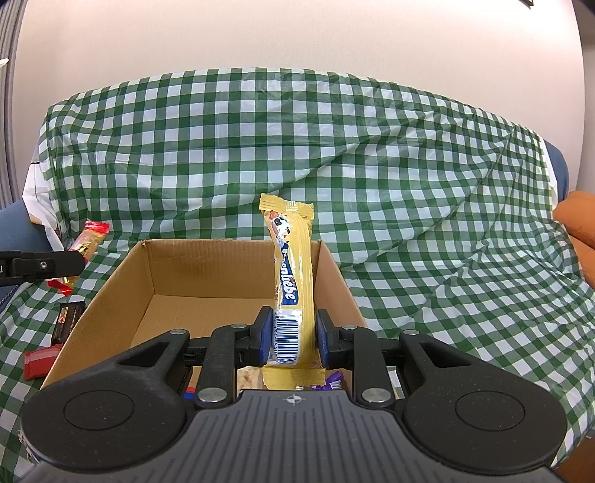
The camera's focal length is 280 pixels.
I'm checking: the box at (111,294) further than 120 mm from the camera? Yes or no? yes
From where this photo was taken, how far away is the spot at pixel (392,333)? 423 mm
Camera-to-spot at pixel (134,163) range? 552 mm
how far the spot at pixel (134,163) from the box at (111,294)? 399 mm
